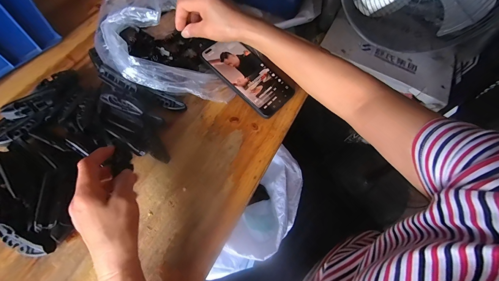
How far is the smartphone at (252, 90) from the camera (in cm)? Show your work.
Edges: (215, 43), (283, 106)
Real span across the view ≈ 15.9 cm
Apparent span = sqrt((283 - 215)^2 + (106 - 43)^2) = 93 px
Focal length ≈ 250 px
Distance = focal length * real span / apparent span = 250 * 15.9 / 93 = 42.7 cm
